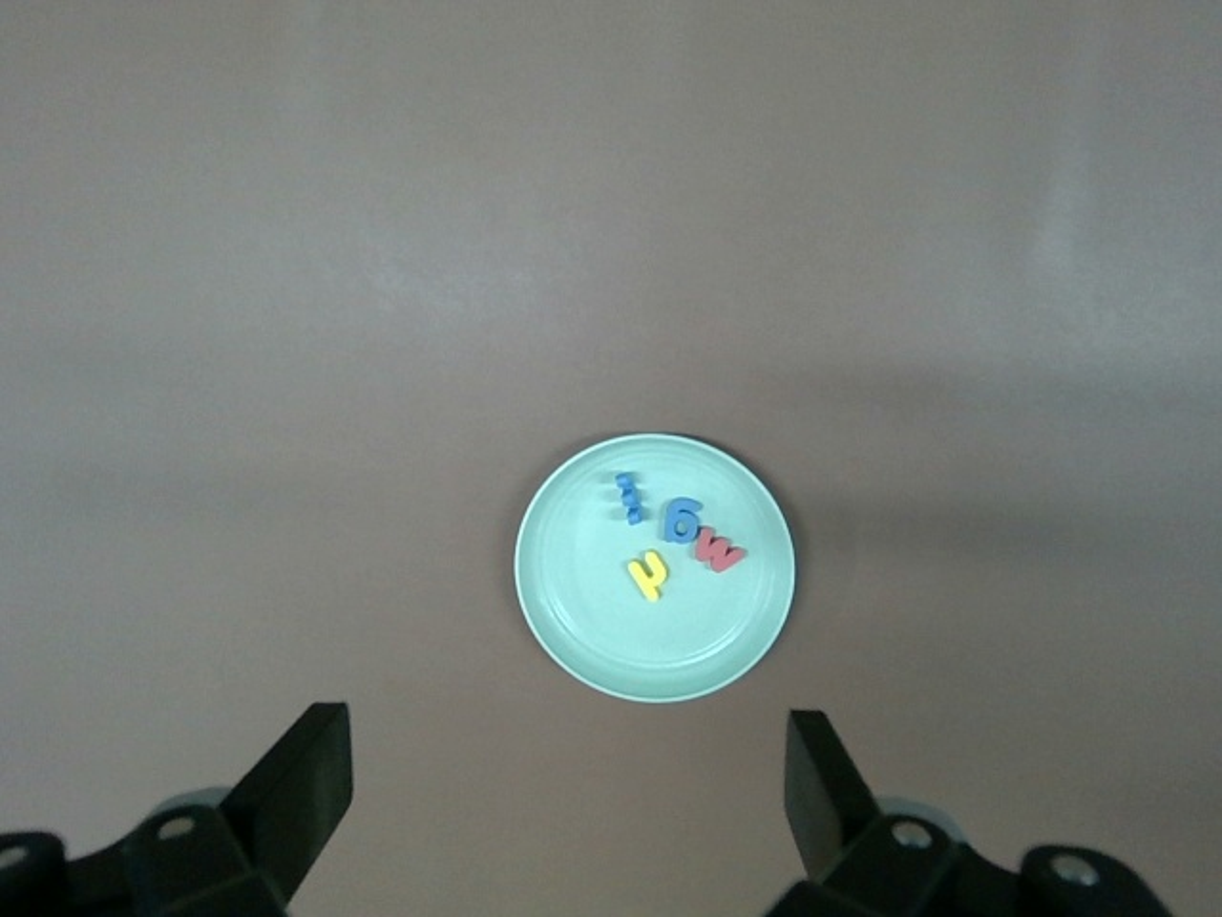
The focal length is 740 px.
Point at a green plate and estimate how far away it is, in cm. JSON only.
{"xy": [676, 648], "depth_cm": 55.8}
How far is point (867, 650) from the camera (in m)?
0.553
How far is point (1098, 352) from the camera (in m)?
0.502
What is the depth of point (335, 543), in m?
0.570
